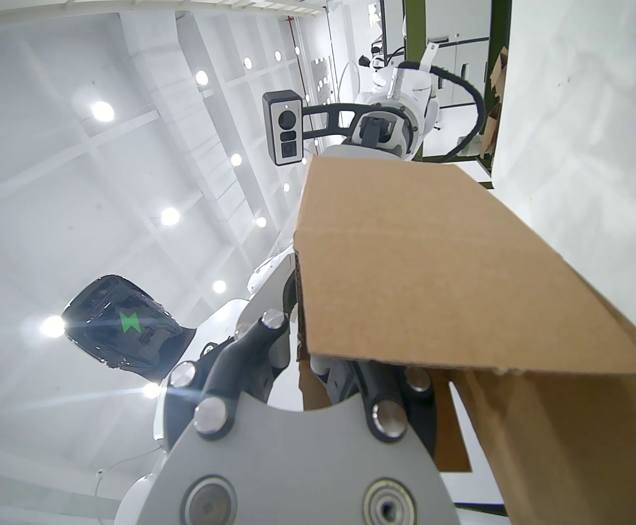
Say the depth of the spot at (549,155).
30.1 centimetres, roughly.
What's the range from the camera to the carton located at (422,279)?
It's about 8.6 centimetres away.
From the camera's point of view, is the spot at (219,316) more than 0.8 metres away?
No
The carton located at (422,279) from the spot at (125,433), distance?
I get 444.5 centimetres.
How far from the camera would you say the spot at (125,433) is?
That's 283.8 centimetres.
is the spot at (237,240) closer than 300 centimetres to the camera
No
